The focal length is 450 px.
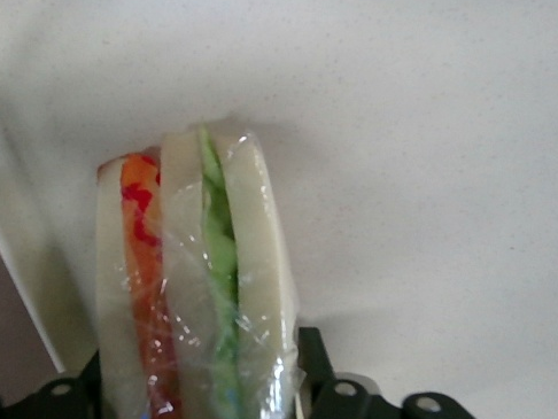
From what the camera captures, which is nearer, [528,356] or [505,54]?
[505,54]

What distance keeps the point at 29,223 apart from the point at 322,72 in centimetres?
10.3

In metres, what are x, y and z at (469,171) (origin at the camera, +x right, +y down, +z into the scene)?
(0.063, -0.013, 0.151)

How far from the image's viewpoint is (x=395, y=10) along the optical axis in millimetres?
129

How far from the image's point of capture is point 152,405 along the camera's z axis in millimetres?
102

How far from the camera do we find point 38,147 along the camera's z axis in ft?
0.420

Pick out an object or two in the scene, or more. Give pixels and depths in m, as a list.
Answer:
- wrapped sandwich [196, 301]: 0.108 m

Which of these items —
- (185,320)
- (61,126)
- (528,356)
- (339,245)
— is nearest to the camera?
(185,320)

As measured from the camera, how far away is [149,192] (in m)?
0.121

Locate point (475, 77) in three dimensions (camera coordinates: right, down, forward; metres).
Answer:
(0.060, -0.041, 0.139)

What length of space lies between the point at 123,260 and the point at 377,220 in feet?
0.277

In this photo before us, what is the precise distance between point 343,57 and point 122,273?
0.088 metres

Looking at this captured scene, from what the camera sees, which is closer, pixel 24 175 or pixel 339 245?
pixel 24 175

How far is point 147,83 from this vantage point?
0.127 m

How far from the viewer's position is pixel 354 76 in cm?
13.5

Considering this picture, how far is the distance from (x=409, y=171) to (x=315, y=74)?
4.5cm

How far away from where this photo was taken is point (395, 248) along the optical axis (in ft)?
0.521

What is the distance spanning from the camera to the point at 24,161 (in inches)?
5.12
